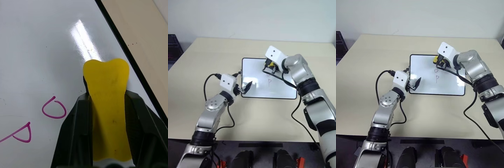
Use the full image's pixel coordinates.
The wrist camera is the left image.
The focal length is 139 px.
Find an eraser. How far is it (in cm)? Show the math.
Location: (107, 105)
Opposite edges: (106, 62), (108, 158)
Span in pixels = √((108 - 106)² + (158 - 62)²) = 96 px
True span ≈ 6.4 cm
Depth = focal length × true span / span in pixels = 139 × 6.4 / 96 = 9.3 cm
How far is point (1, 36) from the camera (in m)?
0.13
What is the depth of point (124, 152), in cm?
9.1
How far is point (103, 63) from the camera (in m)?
0.10
